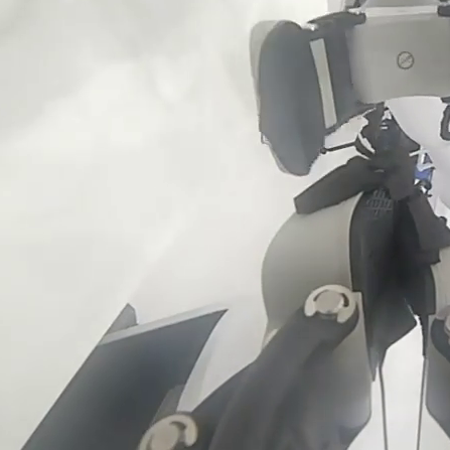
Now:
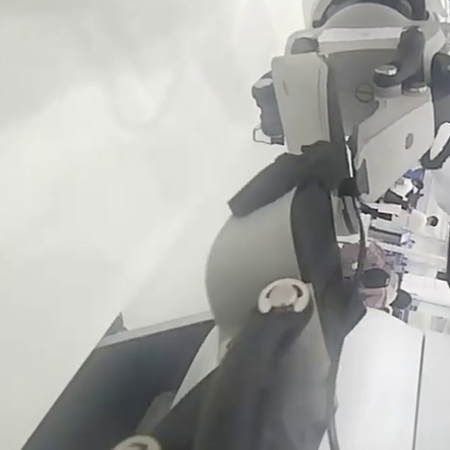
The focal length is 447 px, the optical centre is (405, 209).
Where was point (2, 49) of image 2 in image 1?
[24, 37]
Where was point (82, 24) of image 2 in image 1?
[97, 15]
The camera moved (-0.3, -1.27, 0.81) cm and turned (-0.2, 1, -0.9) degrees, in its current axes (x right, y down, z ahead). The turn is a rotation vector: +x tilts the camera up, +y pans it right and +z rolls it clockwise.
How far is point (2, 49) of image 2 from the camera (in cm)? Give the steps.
Same point in image 1: (24, 37)
Lens distortion: small
With the camera's turn undone = (24, 37) rotated by (0.2, -1, 0.9) degrees = (13, 26)
Shift in y = 26 − 49 = -23 px
Pixels from centre = 26 − 209 = -183 px
Depth = (focal length × move down − pixels from centre × move ahead) ÷ shift = (447 × (-1.27) − (-183) × 0.81) ÷ (-23) = (-567.69 − (-148.23)) ÷ (-23) = -419.46 ÷ (-23) = 18.2 cm
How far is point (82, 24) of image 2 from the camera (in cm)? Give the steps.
Same point in image 1: (97, 15)
Lens distortion: small
With the camera's turn undone = (97, 15) rotated by (0.2, -1, 0.9) degrees = (88, 6)
Shift in y = 6 − 24 = -18 px
Pixels from centre = 6 − 209 = -203 px
Depth = (focal length × move down − pixels from centre × move ahead) ÷ shift = (447 × (-1.27) − (-203) × 0.81) ÷ (-18) = (-567.69 − (-164.43)) ÷ (-18) = -403.26 ÷ (-18) = 22.4 cm
